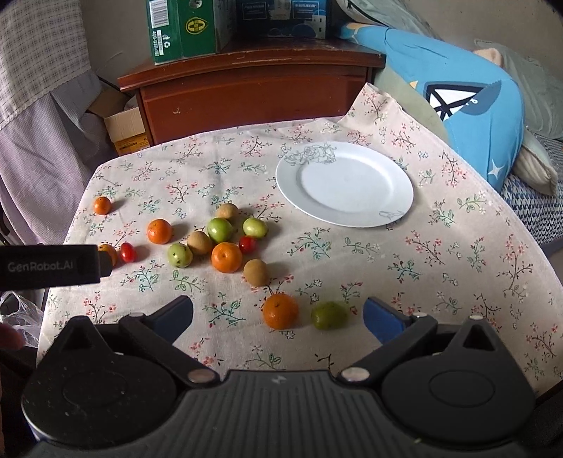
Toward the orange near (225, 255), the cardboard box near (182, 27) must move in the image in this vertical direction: down.
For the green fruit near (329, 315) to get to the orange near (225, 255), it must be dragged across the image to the left.
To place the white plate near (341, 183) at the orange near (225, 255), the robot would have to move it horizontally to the left in the image.
